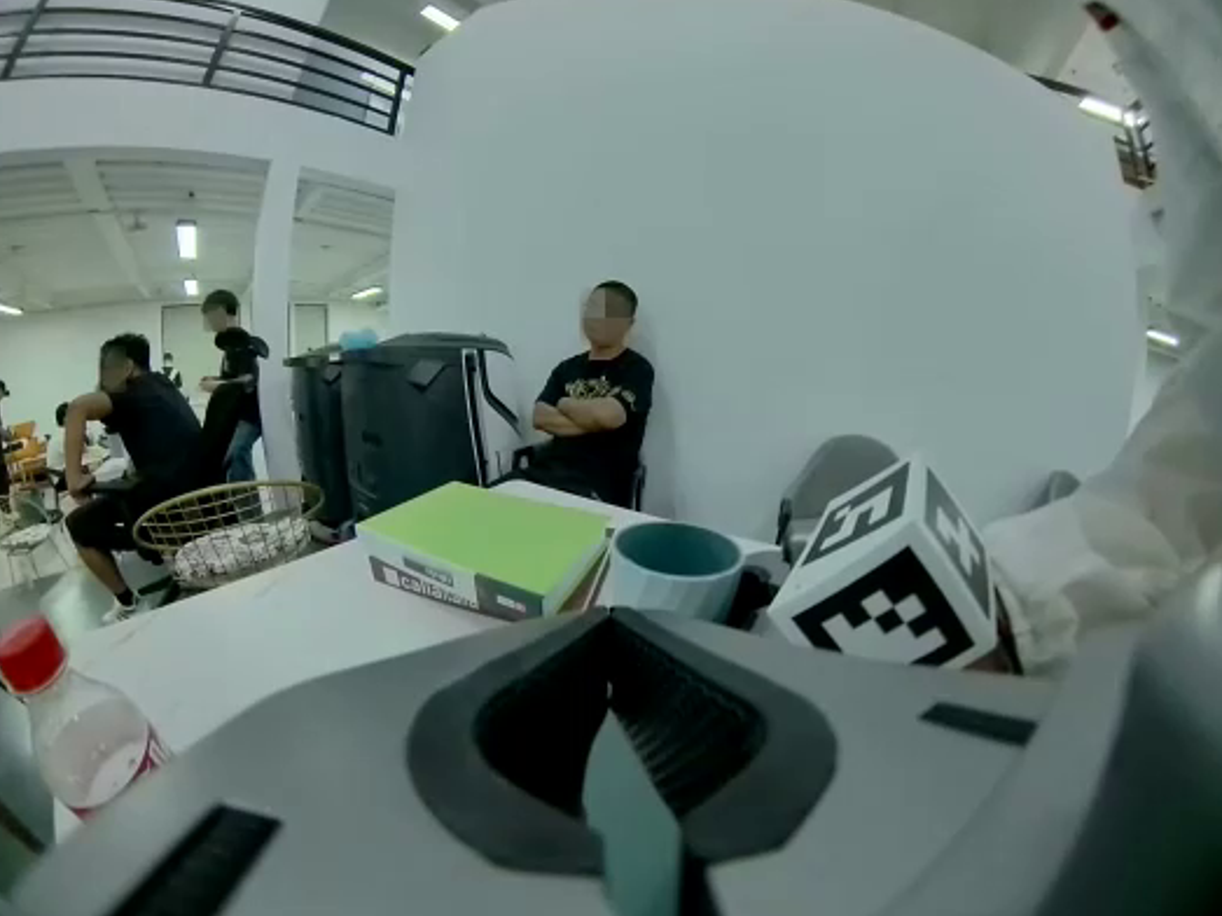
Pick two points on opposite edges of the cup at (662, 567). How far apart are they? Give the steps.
True span ~ 7.1 cm
Opposite edges: (610, 561), (740, 578)
Span in the image = sqrt((740 - 610)**2 + (578 - 561)**2) = 131 px
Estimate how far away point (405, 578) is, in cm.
31.4
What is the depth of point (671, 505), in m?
1.40
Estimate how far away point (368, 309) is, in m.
6.34
